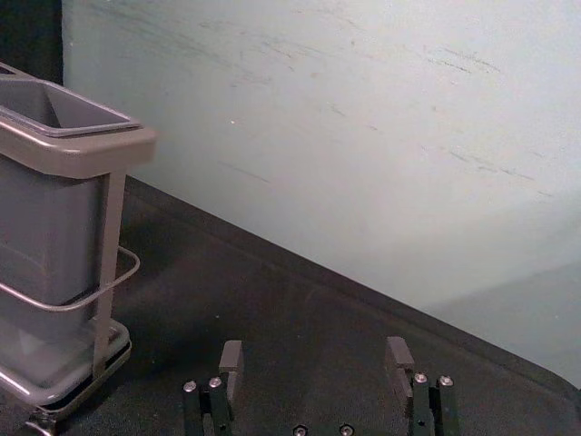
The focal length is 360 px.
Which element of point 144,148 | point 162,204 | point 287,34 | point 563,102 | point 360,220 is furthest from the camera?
point 360,220

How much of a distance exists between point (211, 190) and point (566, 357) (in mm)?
773

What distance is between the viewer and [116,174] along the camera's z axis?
0.514ft

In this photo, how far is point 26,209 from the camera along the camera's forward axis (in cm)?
15.6

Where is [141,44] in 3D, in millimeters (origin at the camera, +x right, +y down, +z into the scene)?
(-301, -355, 718)

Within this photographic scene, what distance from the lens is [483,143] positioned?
58.6cm

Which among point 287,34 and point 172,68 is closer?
point 287,34

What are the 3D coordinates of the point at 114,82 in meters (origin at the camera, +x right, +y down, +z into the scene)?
(-0.378, -0.296, 0.767)

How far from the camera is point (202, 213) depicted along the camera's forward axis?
1.472 ft

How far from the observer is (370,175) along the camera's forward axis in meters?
0.665

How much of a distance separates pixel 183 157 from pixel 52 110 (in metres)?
0.607

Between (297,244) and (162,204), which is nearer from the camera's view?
(162,204)

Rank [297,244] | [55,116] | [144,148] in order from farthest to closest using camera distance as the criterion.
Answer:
[297,244] > [55,116] > [144,148]

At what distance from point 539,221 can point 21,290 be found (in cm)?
69.9

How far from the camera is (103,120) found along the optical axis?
178 millimetres

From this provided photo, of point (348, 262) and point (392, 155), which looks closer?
point (392, 155)

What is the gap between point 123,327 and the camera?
242 millimetres

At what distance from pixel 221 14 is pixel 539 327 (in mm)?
826

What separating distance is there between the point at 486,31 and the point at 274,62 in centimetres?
34.3

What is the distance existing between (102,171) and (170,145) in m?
0.674

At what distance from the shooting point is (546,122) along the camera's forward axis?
54.9cm

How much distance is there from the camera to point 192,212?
0.443m

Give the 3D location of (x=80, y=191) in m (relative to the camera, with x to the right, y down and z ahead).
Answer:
(-0.092, -0.012, 0.157)
